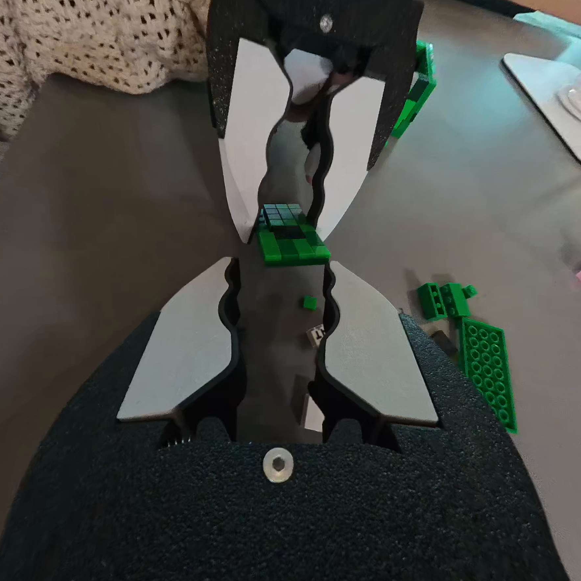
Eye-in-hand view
> Tell me the distance from the camera to the cream knitted fabric at (85, 25). Tell me briefly.
Roughly 17.3 cm from the viewpoint.
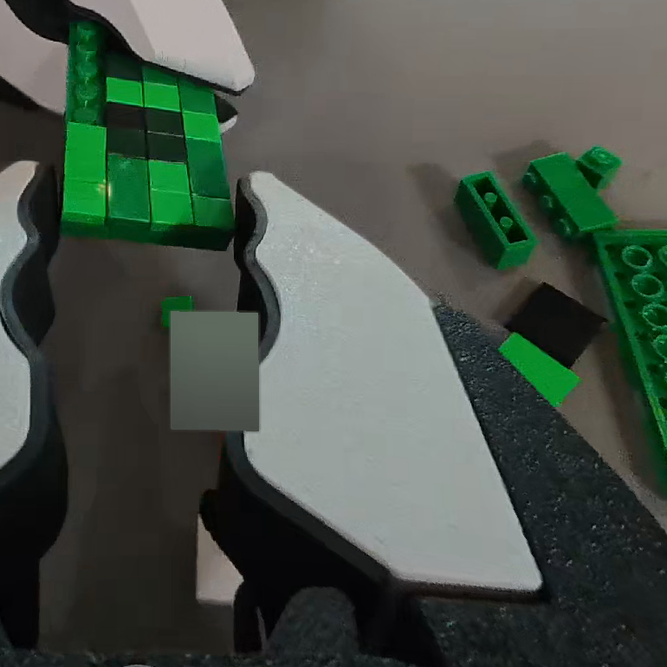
> Tell me the distance from the camera to the black tile at (555, 316). Tell me briefly.
Roughly 18.9 cm from the viewpoint.
